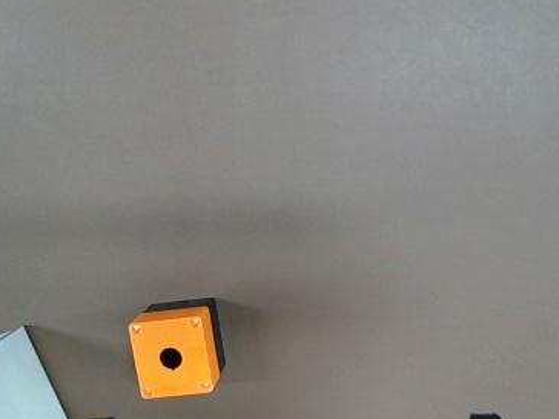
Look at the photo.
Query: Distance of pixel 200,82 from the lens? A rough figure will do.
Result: Roughly 24 inches
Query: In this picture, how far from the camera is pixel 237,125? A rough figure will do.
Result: Roughly 24 inches
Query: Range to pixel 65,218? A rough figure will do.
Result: Roughly 25 inches
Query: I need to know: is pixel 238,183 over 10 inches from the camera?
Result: Yes
